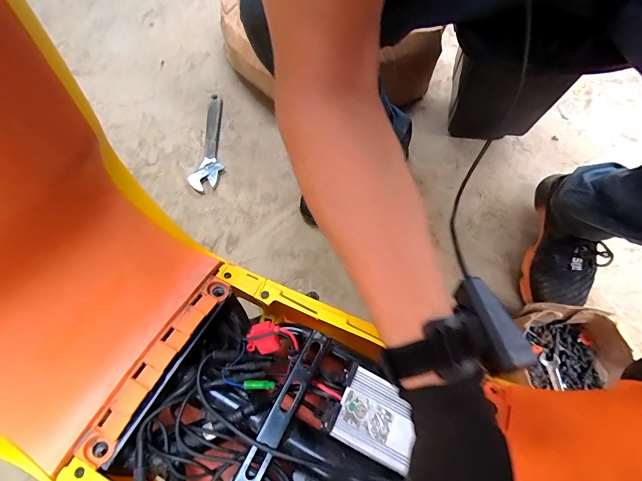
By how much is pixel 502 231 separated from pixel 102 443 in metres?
0.70

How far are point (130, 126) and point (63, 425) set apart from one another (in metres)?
0.78

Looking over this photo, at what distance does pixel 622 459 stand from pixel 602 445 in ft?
0.05

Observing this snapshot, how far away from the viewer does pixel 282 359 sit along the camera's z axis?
0.38m

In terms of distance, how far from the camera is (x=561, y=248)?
0.56 meters

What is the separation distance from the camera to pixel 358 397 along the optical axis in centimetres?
33.4

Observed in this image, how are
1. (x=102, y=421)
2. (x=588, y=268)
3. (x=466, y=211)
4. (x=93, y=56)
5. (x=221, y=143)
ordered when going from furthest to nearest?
(x=93, y=56), (x=221, y=143), (x=466, y=211), (x=588, y=268), (x=102, y=421)

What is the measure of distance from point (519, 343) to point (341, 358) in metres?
0.19

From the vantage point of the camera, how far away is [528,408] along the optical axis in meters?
0.30

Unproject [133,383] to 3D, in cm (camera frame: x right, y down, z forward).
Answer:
(-17.3, 13.1, 31.4)

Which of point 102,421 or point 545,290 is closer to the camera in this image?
point 102,421

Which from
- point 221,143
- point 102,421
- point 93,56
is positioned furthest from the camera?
point 93,56

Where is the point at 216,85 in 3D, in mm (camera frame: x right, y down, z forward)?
(-274, -405, 893)

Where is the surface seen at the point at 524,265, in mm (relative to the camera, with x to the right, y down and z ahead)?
(364, 46, 610)

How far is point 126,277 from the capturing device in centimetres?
30.4

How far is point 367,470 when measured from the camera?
32.3cm

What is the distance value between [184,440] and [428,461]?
0.22 metres

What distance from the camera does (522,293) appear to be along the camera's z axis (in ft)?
1.98

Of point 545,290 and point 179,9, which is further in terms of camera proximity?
point 179,9

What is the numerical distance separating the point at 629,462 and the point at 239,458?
0.30 metres

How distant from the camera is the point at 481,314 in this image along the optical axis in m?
0.25

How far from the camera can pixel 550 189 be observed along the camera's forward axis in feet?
2.06

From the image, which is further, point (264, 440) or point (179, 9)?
point (179, 9)
